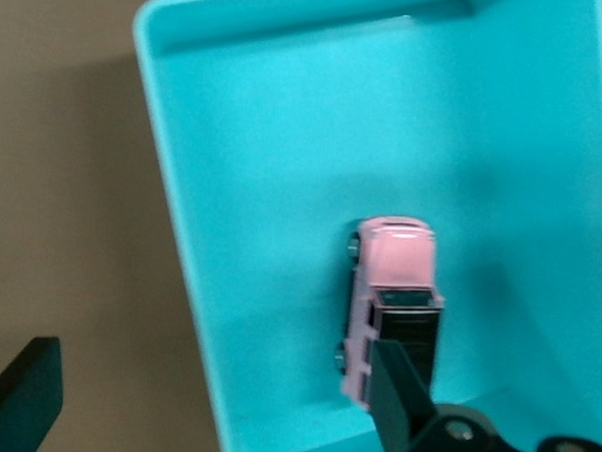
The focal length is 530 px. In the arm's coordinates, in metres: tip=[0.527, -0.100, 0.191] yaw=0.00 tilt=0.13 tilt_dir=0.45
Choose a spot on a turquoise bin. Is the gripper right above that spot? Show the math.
Turquoise bin: pixel (434, 89)
Spot straight below the gripper: (205, 240)
Error right in the picture ≈ 0.150 m
Error up in the picture ≈ 0.093 m
Picture right, in the arm's axes = (cos(yaw), sin(yaw)) = (cos(0.00), sin(0.00)) = (1.000, 0.000)
Picture up, in the arm's axes = (-sin(yaw), cos(yaw)) = (0.000, 1.000)
Move = error right * picture right + error up * picture up = 0.150 * (1.000, 0.000) + 0.093 * (0.000, 1.000) = (0.150, 0.093) m
New position = tip + move = (0.527, -0.100) + (0.150, 0.093) = (0.677, -0.007) m
Distance to move = sqrt(0.150^2 + 0.093^2) = 0.176 m
Lined up (within 0.02 m)? 0.176 >= 0.02, so no
